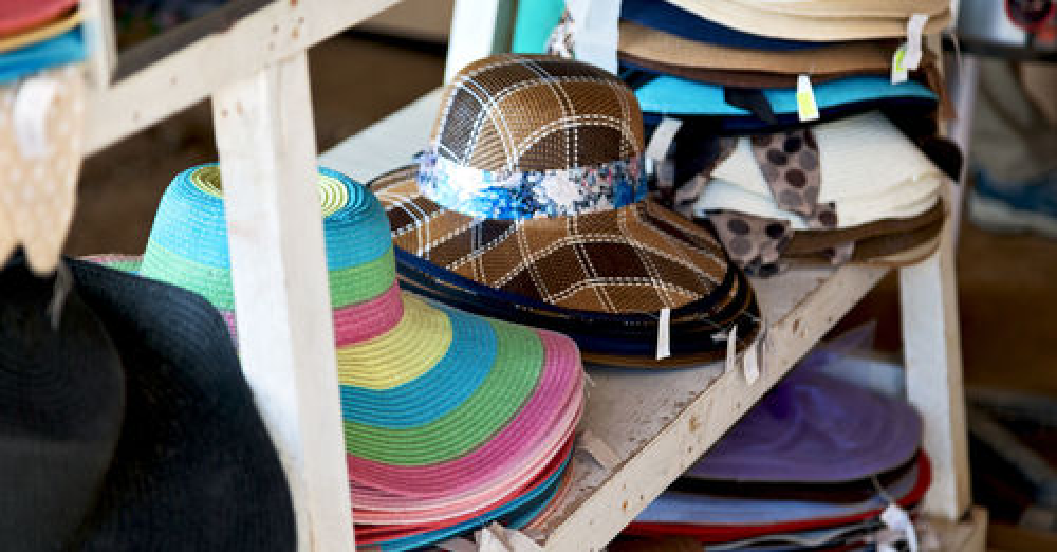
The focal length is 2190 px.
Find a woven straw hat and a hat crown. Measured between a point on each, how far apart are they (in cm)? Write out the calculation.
Woven straw hat: at (398, 360), depth ≈ 152.6 cm
Hat crown: at (208, 240), depth ≈ 148.3 cm
Gap in the image plane ≈ 15.1 cm
Depth gap = 152.6 - 148.3 = 4.3 cm
Distance = √(gap in the image plane² + depth gap²) = √(15.1² + 4.3²) = 15.7 cm
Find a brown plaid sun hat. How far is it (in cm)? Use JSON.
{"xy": [561, 216], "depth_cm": 174.7}
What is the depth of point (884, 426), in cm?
224.1
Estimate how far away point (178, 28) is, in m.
1.19
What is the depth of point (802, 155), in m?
1.98
